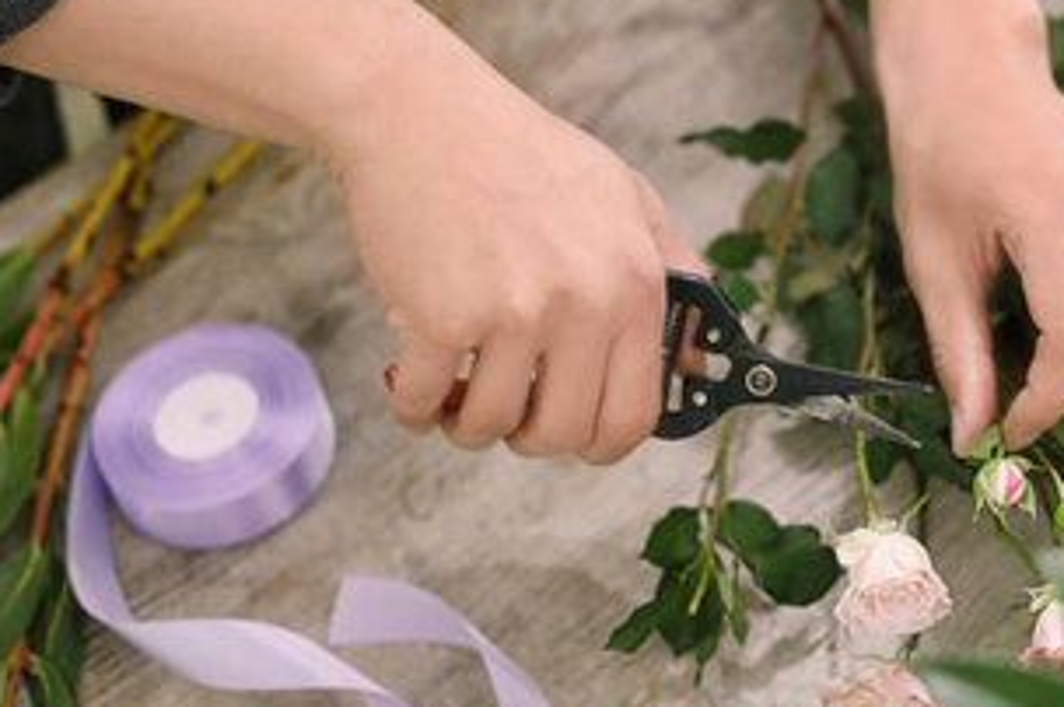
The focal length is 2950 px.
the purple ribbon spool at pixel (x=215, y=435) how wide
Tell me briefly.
roughly 8.0 centimetres
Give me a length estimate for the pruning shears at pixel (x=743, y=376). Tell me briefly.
17.5 centimetres.
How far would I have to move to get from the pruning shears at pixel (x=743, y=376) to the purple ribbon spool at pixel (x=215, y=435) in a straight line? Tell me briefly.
Around 20.2 centimetres, point to point.
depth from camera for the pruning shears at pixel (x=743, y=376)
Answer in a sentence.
The pruning shears at pixel (x=743, y=376) sit about 94.4 centimetres away.
